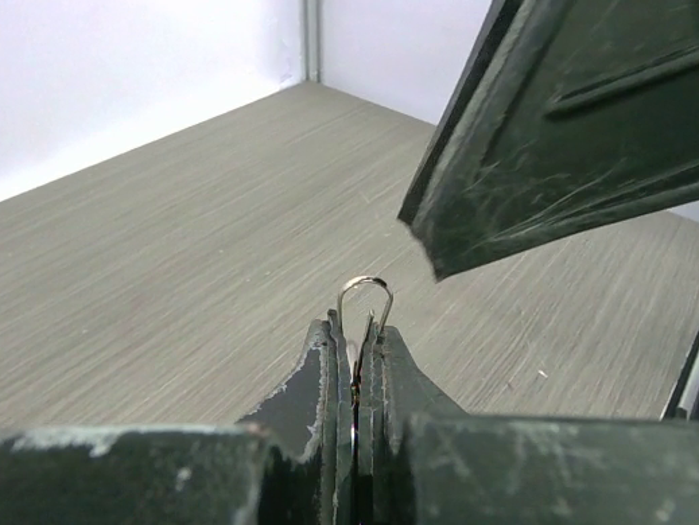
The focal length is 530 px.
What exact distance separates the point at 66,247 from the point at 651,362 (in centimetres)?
59.1

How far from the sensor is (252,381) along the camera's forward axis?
435 millimetres

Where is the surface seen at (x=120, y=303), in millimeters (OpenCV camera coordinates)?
(-215, 39, 504)

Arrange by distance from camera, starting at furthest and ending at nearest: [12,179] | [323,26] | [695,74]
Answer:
[323,26], [12,179], [695,74]

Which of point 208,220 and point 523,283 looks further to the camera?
point 208,220

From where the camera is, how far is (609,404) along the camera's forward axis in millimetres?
423

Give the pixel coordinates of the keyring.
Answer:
(368, 280)

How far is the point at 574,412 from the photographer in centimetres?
41.7

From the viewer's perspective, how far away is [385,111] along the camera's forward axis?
873 mm

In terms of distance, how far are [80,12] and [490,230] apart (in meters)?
0.699

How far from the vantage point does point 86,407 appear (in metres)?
0.414

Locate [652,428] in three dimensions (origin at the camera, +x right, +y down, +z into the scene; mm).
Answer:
(20, 11, 34)

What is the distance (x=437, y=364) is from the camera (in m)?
0.453

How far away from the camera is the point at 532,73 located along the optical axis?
98mm

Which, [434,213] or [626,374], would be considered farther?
[626,374]

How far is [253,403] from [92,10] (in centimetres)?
52.9

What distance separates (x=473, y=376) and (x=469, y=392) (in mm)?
19

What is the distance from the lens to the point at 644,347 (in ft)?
1.551
